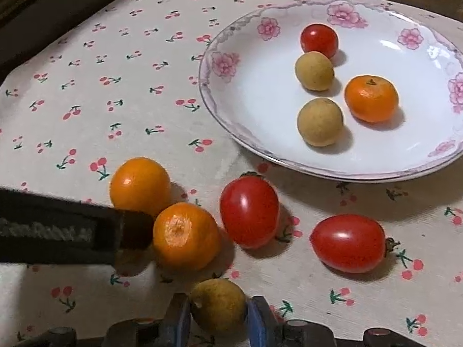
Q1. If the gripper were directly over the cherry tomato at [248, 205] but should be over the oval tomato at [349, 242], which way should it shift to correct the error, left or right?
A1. Right

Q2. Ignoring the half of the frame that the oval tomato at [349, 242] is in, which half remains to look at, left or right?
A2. Left

